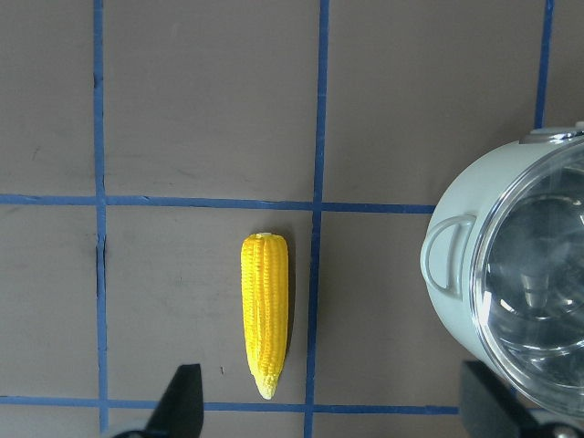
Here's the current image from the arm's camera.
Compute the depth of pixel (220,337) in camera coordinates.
487 mm
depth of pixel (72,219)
470 mm
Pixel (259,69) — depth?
455 mm
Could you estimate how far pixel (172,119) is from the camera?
460 mm
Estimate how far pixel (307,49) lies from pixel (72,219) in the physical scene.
319 mm
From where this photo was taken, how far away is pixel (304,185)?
469 mm
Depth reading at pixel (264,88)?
457 mm
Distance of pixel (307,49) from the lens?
453 mm
